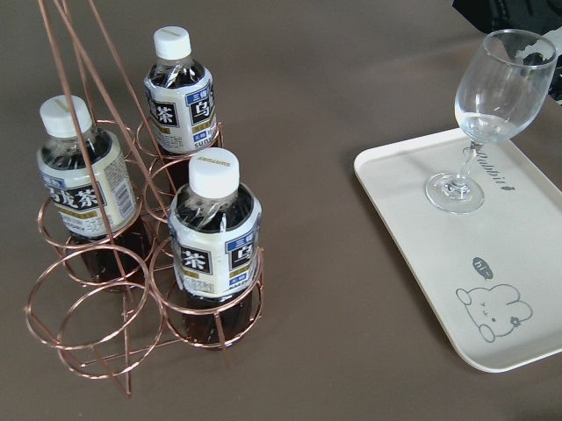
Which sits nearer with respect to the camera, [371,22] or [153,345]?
[153,345]

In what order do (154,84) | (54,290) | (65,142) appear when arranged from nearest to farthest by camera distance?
1. (65,142)
2. (154,84)
3. (54,290)

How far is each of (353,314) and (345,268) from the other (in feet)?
0.18

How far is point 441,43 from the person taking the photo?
739 millimetres

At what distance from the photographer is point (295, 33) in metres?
0.78

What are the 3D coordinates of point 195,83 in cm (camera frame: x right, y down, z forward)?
(-8.0, -11.5, 37.2)

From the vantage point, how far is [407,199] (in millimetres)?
505

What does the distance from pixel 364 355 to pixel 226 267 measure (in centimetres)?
18.0

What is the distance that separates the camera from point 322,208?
501 mm

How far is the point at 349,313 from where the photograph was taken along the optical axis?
41.3 centimetres

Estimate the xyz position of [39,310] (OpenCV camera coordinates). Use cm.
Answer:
(-25.4, 10.6, 42.4)

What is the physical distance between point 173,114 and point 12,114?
423 mm

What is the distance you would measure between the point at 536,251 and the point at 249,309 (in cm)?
32.5

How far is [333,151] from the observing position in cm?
56.7

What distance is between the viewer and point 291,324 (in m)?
0.41

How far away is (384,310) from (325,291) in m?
0.06

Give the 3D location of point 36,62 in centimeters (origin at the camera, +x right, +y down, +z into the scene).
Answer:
(-44.6, -26.7, 73.5)

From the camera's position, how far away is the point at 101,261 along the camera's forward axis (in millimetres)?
383

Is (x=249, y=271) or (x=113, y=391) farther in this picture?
(x=113, y=391)

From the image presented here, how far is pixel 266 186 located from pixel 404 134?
219 mm

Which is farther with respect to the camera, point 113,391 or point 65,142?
point 113,391

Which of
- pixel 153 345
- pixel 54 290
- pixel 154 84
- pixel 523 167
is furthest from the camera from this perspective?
pixel 523 167

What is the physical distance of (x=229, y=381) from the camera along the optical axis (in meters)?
0.37
